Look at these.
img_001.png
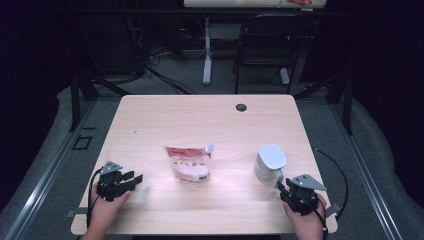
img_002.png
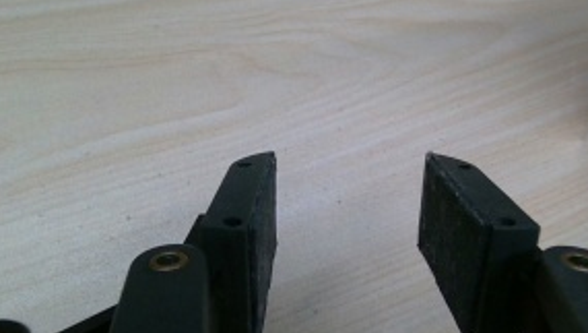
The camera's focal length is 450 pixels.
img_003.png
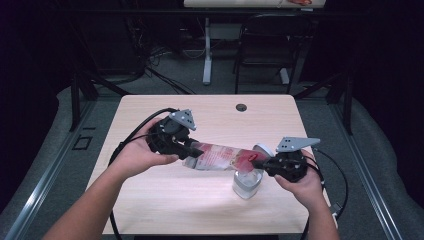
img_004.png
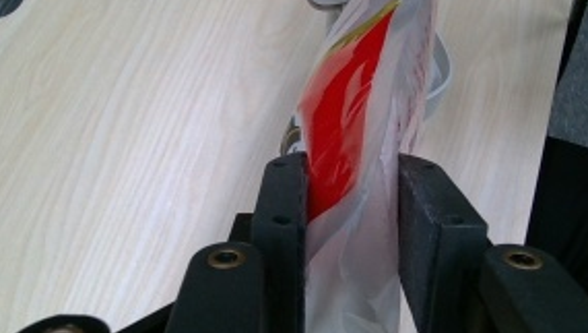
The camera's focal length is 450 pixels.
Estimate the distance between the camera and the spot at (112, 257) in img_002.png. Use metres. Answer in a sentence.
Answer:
The distance from the camera to the spot at (112, 257) in img_002.png is 0.129m.
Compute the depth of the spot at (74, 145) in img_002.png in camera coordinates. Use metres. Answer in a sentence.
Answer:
The camera sees the spot at (74, 145) in img_002.png at a depth of 0.147m.
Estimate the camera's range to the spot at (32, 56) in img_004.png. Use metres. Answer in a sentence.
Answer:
The camera sees the spot at (32, 56) in img_004.png at a depth of 0.423m.
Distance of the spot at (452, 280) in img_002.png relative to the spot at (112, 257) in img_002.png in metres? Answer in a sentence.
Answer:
A string stretched from the spot at (112, 257) in img_002.png to the spot at (452, 280) in img_002.png would measure 0.093m.
